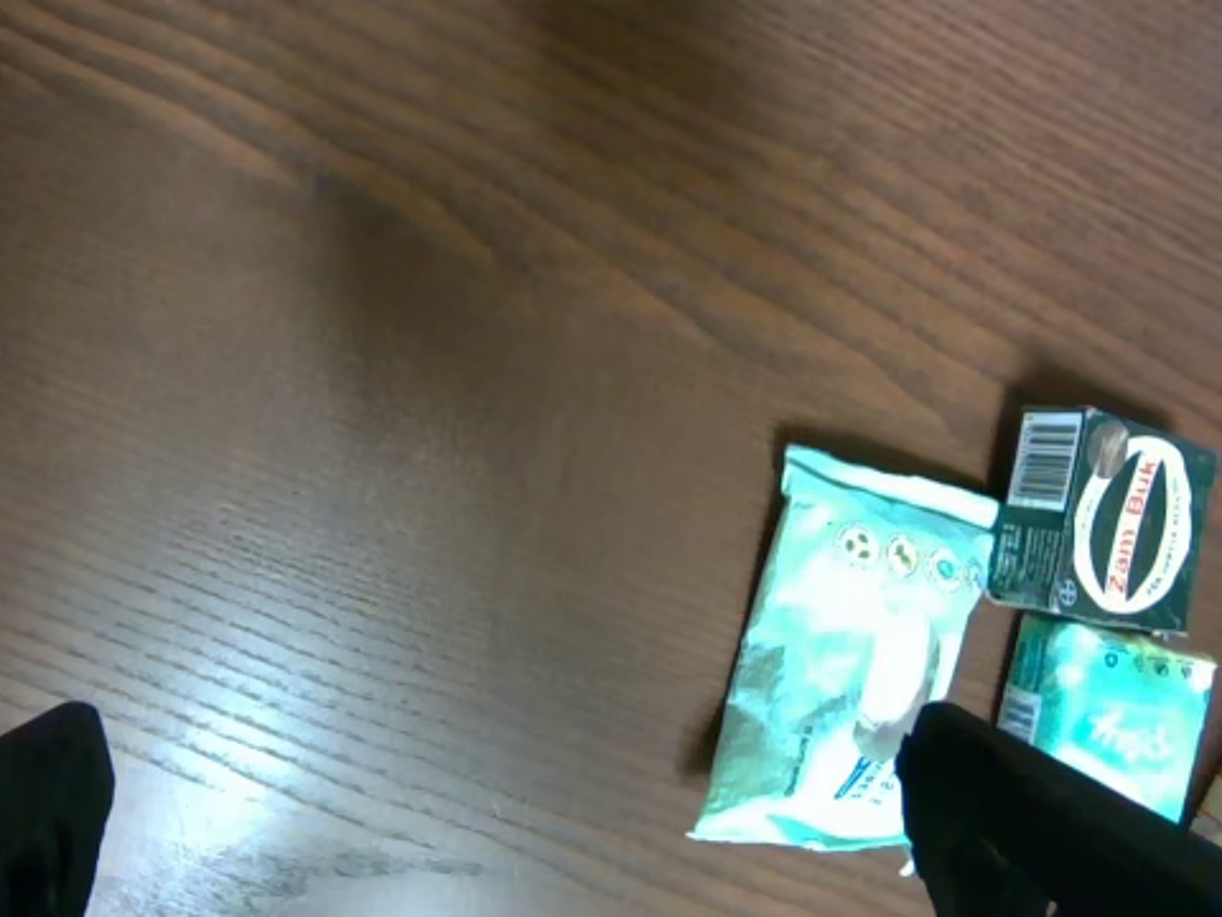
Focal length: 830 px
- Camera distance of the pale green packet at column 884, row 538, in cm?
- It's 24.5 centimeters away.
- please estimate depth for the barcode at column 1047, row 441
Report lengths in cm.
- The depth is 26.0 centimeters.
